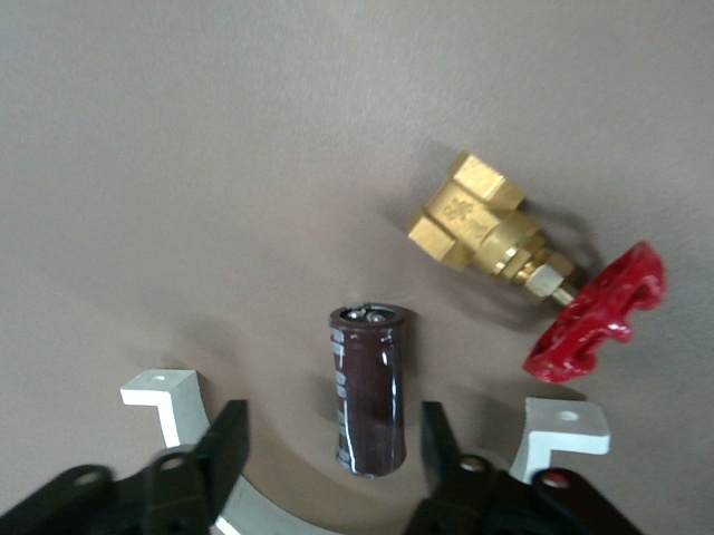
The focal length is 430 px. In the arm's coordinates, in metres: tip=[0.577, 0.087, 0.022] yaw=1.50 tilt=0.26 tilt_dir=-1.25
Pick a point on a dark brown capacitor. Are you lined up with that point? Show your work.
Dark brown capacitor: at (369, 389)
Going straight down, the gripper lands at: (334, 434)
Offset right in the image ≈ 0.015 m
Offset up in the image ≈ 0.020 m
Image right, in the arm's axes = (cos(yaw), sin(yaw)) = (cos(1.50), sin(1.50)) = (0.071, 0.997)
Image up, in the arm's axes = (-sin(yaw), cos(yaw)) = (-0.997, 0.071)
Move = offset right × image right + offset up × image up = 0.015 × (0.071, 0.997) + 0.020 × (-0.997, 0.071) = (-0.019, 0.016) m
Goal = tip + move = (0.577, 0.087) + (-0.019, 0.016) = (0.558, 0.103) m
Distance to move = √((-0.019)² + 0.016²) = 0.025 m
Lined up (within 0.02 m)? 0.025 ≥ 0.02, so no
